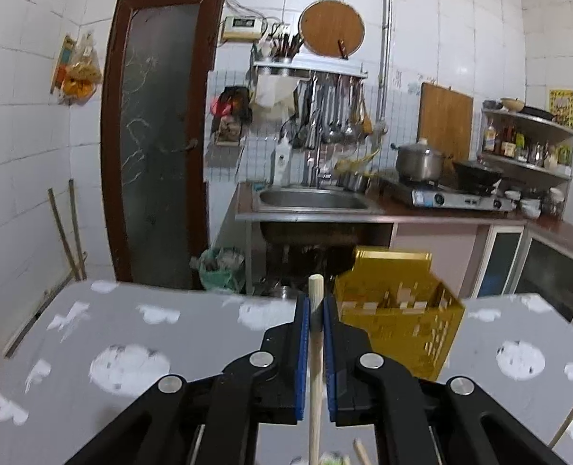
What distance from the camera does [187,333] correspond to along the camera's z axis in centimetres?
41.1

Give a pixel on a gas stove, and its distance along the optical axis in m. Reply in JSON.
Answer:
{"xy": [453, 199], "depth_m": 1.173}

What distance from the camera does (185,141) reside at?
1.428 metres

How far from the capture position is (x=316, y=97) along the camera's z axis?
1376 mm

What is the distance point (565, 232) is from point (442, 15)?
5.084 feet

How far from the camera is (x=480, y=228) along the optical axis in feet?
4.060

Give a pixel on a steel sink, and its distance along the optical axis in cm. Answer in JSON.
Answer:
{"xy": [315, 199], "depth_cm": 127.8}

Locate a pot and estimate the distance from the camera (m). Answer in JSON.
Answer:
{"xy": [418, 161], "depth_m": 1.234}

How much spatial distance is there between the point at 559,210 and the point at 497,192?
0.505 metres

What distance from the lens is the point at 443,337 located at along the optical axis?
0.297 metres

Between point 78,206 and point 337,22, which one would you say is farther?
point 78,206

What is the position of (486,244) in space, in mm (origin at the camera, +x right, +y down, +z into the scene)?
(991, 59, 1215)

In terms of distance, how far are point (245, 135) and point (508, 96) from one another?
75.52 inches

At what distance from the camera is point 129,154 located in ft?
4.648

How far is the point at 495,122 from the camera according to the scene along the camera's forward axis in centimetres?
152.8

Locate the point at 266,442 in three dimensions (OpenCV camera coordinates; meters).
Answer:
(-0.027, 0.222, 0.252)

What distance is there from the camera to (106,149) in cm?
137.4

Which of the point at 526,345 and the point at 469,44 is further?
the point at 469,44

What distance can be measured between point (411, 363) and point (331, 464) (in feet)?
0.521

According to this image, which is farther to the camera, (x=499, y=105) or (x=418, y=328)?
(x=499, y=105)
